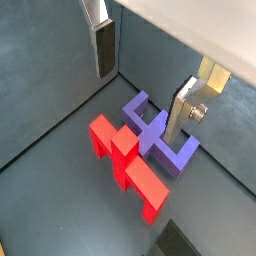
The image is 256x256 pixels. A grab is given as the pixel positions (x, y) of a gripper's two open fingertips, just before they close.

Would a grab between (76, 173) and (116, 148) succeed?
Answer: No

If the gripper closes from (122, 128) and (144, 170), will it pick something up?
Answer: Yes

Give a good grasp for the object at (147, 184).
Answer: [[104, 164], [140, 139]]

